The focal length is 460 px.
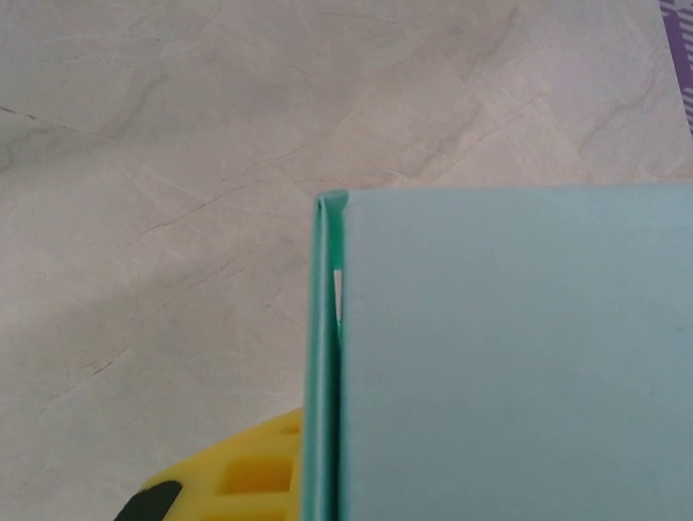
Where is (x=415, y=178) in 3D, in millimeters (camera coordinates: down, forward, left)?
(-52, 293, -44)

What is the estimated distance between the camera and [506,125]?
341 mm

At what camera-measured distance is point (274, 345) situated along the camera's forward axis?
0.237 meters

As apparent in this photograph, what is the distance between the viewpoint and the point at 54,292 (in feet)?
0.619

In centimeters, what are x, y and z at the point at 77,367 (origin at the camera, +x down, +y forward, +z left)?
(4.5, 19.2, 11.4)

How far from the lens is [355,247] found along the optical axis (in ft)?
0.219

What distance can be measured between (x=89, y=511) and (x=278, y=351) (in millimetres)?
105

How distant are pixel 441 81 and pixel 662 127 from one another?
0.298 meters

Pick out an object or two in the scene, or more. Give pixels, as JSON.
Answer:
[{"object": "card", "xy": [523, 362]}]

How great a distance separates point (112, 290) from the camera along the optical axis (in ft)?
0.657

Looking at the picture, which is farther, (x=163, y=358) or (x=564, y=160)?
(x=564, y=160)

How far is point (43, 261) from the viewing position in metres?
0.188

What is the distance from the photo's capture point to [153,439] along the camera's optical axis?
0.673ft

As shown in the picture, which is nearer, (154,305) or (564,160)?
(154,305)

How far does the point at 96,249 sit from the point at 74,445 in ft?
0.272

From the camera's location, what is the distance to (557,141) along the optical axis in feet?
1.218

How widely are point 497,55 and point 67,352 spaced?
13.19 inches

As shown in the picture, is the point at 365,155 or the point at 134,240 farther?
the point at 365,155
